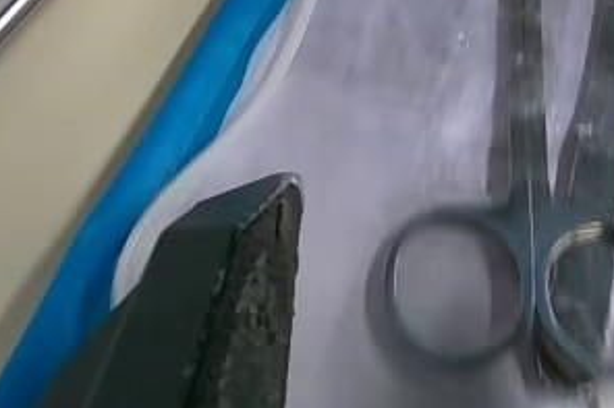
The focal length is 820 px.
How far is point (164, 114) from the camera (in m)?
0.141
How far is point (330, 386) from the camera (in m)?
0.121
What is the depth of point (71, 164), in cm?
13.9
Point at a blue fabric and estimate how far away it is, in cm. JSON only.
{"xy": [189, 119], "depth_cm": 14.1}
